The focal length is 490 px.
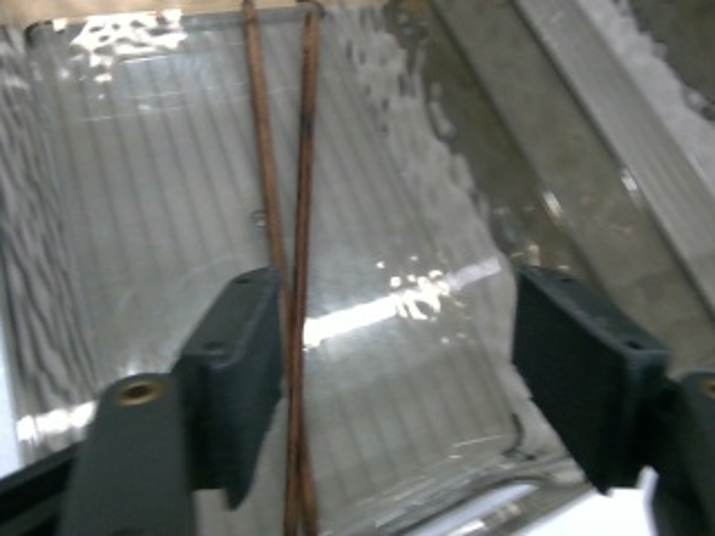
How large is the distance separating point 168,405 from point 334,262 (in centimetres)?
15.1

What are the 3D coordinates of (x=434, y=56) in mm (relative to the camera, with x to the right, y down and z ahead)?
(30, -83, 189)

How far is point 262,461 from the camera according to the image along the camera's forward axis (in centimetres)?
17.3

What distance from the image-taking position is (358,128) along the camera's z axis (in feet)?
0.799

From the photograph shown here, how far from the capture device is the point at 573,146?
182 millimetres

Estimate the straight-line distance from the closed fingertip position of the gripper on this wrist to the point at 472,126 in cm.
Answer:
9.5

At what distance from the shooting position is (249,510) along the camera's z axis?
6.54 inches

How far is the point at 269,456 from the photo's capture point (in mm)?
174

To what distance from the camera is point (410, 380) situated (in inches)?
7.78

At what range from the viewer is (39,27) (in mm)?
225

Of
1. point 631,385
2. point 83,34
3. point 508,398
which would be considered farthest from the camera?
point 83,34

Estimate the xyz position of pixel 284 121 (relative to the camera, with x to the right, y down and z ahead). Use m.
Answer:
(-0.035, -0.071, 0.235)

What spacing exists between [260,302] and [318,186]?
0.478 feet

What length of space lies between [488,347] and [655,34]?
0.749 feet

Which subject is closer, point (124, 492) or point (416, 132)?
point (124, 492)

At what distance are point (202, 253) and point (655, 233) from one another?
16.8 cm

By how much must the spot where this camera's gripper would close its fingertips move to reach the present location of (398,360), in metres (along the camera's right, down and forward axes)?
(0.007, 0.031, 0.087)

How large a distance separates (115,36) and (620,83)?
0.964 ft

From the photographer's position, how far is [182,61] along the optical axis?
0.236m

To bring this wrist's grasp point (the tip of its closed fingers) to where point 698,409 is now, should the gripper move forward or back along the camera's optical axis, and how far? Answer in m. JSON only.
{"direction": "back", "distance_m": 0.052}

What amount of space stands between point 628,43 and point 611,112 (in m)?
0.054

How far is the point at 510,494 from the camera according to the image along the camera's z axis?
0.623 feet

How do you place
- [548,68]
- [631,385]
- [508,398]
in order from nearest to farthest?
[631,385] < [548,68] < [508,398]

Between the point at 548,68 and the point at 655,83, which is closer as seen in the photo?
the point at 548,68

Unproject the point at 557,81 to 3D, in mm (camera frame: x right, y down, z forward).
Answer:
(75, -70, 182)

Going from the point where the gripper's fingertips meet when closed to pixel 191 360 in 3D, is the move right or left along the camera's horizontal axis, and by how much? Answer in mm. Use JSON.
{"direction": "left", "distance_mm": 34}

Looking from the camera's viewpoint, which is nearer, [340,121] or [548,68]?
[548,68]
